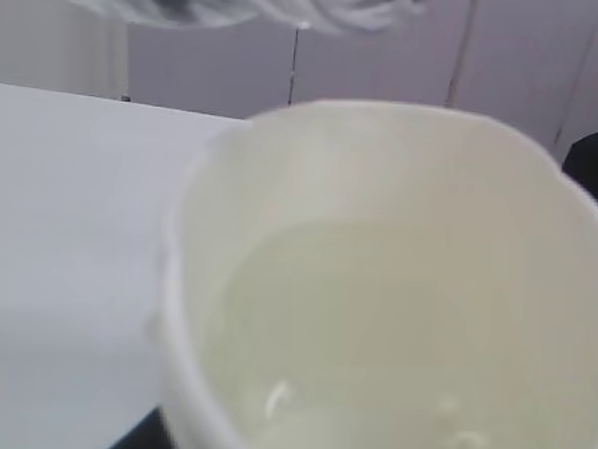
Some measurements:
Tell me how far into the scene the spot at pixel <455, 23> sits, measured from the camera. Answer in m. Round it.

1.58 m

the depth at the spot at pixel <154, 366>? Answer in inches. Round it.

11 in

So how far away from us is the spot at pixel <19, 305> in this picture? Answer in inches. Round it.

12 in

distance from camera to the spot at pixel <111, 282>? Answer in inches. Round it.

13 in

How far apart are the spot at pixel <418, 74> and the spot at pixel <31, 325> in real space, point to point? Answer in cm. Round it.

146 cm

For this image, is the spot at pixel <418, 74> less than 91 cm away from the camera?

no

